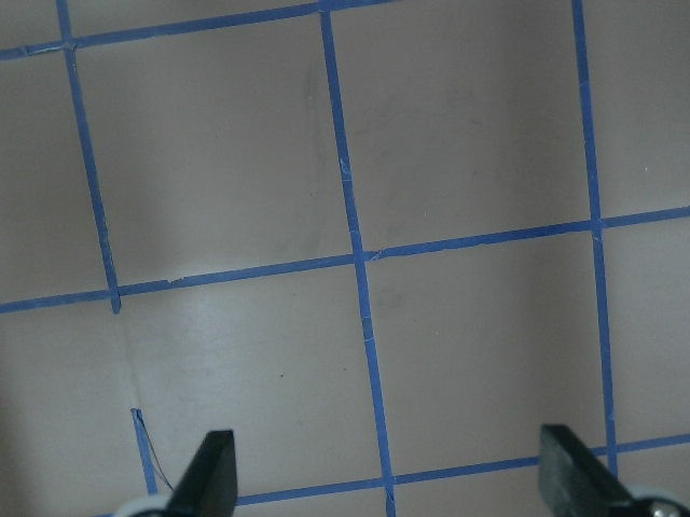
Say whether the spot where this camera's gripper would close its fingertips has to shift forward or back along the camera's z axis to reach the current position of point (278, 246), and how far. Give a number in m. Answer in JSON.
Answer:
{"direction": "forward", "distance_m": 0.336}

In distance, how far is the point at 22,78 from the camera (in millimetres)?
474

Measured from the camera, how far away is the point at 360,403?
517 mm

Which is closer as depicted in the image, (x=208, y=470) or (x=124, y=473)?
(x=208, y=470)

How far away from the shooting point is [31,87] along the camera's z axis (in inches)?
18.70

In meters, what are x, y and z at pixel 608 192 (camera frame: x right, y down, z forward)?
(0.257, -0.065, 0.492)

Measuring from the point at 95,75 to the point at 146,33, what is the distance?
0.063 m

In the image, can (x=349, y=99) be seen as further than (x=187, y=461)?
No

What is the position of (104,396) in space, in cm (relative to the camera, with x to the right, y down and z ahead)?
(-24.9, 14.2, 51.3)

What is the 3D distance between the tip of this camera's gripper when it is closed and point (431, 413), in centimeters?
38.1

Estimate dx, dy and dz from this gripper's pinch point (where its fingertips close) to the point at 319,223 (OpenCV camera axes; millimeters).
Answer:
(-39, -92, 333)

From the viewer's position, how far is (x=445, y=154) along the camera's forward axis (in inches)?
19.15

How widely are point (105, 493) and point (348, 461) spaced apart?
0.259 meters

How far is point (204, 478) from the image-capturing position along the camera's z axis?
0.118m

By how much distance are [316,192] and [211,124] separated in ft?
0.390

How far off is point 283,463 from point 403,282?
0.228 meters

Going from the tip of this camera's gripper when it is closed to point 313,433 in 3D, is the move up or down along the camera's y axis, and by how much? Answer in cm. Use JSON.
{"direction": "down", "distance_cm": 12.4}

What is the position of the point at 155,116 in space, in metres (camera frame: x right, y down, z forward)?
(-0.183, -0.136, 0.479)

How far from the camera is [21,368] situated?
509 mm

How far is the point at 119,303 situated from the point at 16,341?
0.114 meters

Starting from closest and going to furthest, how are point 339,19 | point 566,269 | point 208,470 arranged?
point 208,470 → point 339,19 → point 566,269

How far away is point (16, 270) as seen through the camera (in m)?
0.496

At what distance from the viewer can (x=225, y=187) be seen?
488 millimetres

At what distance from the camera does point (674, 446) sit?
52.5 cm

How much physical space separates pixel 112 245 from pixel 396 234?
0.280 metres

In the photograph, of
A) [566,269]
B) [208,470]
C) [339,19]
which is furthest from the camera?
[566,269]

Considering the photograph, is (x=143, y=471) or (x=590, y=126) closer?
(x=590, y=126)
